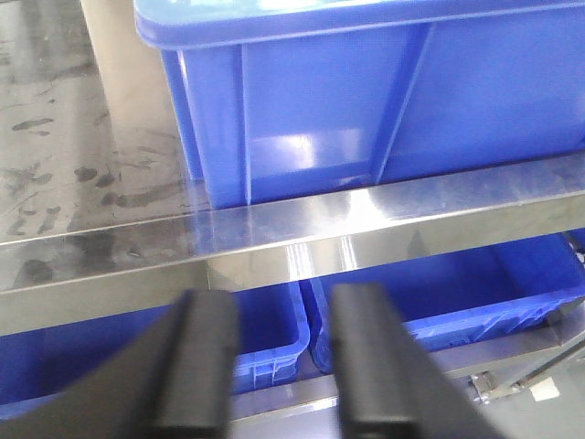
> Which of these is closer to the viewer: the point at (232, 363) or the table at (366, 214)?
The point at (232, 363)
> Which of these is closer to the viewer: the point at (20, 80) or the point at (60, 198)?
The point at (60, 198)
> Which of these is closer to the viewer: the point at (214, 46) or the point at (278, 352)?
The point at (214, 46)
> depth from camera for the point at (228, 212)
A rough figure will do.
32 centimetres
